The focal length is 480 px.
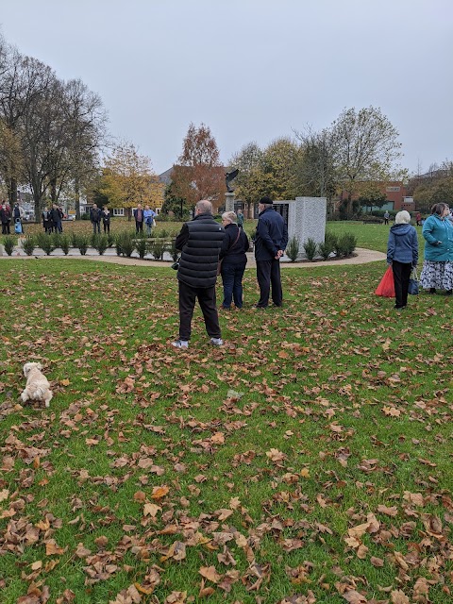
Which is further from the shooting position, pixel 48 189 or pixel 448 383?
pixel 48 189

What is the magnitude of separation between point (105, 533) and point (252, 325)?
16.9 feet

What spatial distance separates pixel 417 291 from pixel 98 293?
6586mm

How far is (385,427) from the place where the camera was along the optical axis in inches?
183

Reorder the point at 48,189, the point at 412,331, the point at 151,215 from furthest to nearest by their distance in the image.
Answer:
1. the point at 48,189
2. the point at 151,215
3. the point at 412,331

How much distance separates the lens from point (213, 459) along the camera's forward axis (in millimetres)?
4094

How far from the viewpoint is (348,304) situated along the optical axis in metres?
9.50

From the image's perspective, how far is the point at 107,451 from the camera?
13.7ft

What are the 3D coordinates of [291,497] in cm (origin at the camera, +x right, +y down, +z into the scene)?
(48, 147, 358)

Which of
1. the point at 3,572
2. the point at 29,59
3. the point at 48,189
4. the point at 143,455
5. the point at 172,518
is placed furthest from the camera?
the point at 48,189

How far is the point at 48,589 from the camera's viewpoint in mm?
2742

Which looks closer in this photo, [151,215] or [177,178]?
[151,215]

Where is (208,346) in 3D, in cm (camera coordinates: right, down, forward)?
(-27, 65, 693)

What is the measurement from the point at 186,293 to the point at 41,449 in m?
2.88

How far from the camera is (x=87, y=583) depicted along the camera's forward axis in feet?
9.12

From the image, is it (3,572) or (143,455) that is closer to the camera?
(3,572)

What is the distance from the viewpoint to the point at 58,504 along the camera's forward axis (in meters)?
3.48

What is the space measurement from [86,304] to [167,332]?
8.65 ft

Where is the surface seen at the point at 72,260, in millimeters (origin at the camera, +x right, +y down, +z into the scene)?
(-5109, -1359, 15852)

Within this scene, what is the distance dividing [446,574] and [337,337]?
480 cm

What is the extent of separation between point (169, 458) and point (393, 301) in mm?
6742

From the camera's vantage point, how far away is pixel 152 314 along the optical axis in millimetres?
8711

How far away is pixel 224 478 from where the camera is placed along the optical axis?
3.82m
